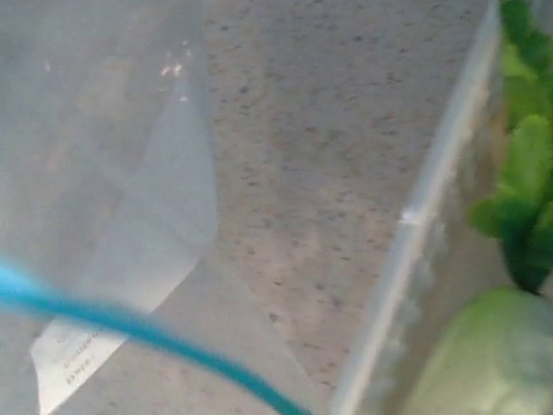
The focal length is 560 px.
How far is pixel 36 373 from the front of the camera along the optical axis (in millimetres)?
293

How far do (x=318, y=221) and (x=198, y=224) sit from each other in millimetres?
61

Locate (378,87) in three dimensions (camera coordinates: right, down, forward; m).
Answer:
(0.050, -0.058, 0.269)

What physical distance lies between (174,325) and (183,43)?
150 millimetres

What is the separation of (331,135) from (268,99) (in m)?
0.040

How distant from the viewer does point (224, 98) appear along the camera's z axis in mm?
295

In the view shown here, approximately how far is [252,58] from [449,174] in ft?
0.513

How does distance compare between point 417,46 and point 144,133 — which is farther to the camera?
point 144,133

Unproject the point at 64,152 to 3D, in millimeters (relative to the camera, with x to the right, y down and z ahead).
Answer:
(-113, -29, 311)

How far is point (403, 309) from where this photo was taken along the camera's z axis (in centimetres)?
17.9

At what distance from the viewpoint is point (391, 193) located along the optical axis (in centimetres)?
25.4

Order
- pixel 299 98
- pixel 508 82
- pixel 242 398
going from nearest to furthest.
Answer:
pixel 508 82 < pixel 242 398 < pixel 299 98

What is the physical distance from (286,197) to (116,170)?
9.3 cm

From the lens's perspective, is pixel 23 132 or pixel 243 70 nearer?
pixel 243 70

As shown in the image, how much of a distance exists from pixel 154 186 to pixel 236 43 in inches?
3.41

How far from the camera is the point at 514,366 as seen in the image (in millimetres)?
169

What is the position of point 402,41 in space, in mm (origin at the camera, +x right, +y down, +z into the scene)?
(62, -80, 270)

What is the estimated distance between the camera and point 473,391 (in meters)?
0.173

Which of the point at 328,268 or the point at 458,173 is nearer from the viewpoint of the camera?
the point at 458,173

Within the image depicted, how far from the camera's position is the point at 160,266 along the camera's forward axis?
0.277 meters

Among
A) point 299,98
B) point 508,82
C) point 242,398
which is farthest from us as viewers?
point 299,98

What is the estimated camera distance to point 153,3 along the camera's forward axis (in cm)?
32.2

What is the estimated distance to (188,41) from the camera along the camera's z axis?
31.0 centimetres
